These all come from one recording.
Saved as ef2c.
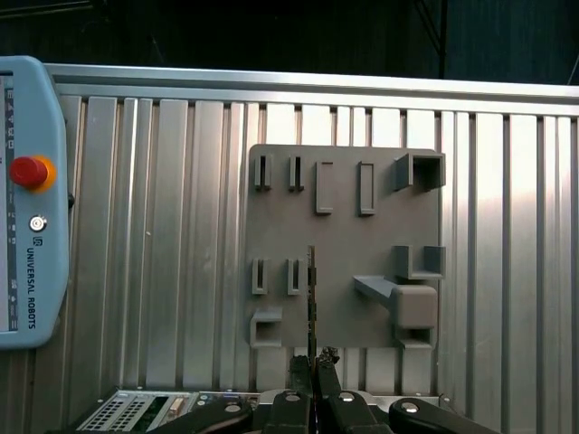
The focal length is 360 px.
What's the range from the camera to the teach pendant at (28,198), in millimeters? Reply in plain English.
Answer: Its depth is about 348 mm.
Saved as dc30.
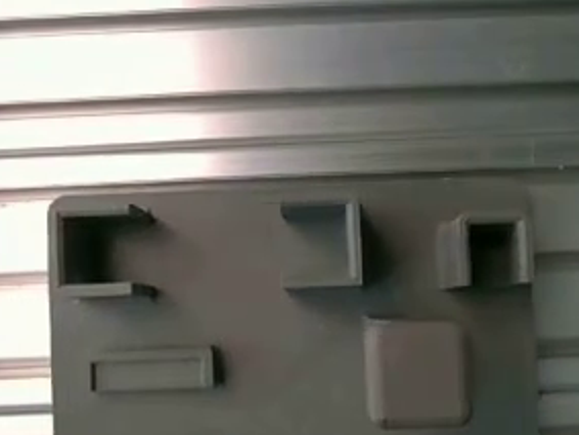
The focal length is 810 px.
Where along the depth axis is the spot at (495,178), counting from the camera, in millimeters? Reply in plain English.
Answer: The spot at (495,178) sits about 371 mm away.
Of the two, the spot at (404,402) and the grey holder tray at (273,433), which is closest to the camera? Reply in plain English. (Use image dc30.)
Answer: The spot at (404,402) sits closer.
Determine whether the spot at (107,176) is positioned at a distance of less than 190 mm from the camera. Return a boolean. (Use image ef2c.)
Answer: false
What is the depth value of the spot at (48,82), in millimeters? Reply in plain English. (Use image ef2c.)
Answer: The spot at (48,82) sits about 358 mm away.
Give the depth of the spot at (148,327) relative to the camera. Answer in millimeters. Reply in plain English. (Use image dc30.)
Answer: Roughly 364 mm from the viewpoint.
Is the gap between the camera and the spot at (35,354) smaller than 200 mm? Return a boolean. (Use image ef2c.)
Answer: false
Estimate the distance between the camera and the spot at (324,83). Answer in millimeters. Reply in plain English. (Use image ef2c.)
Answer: 398 mm, roughly.
